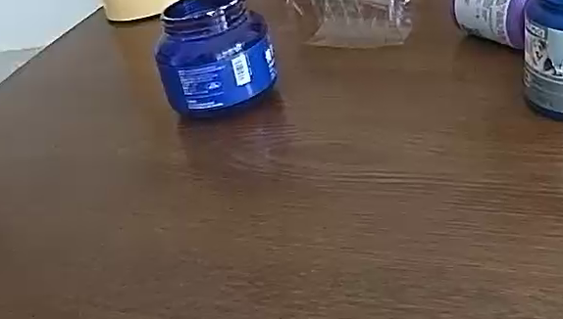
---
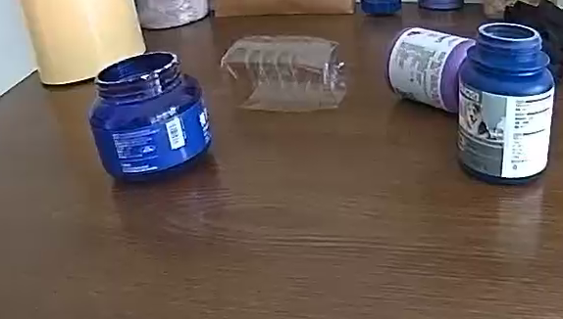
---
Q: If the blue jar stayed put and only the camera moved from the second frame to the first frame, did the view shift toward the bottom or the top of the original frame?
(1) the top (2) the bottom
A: 2
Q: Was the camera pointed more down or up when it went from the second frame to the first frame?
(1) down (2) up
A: 1
